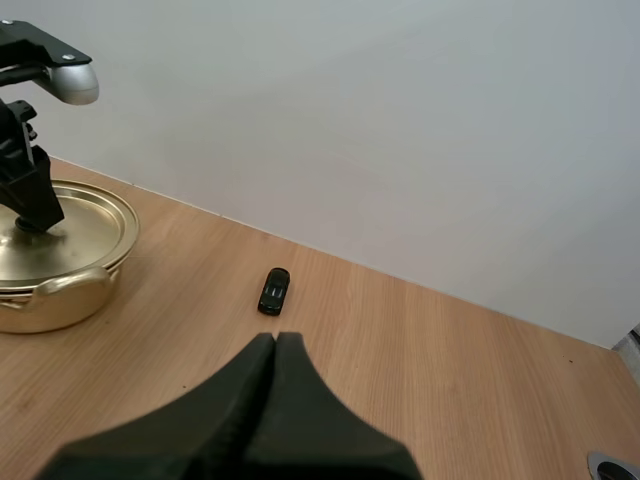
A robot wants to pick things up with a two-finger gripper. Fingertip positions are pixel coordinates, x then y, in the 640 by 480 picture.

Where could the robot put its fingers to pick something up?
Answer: [[254, 288], [293, 300]]

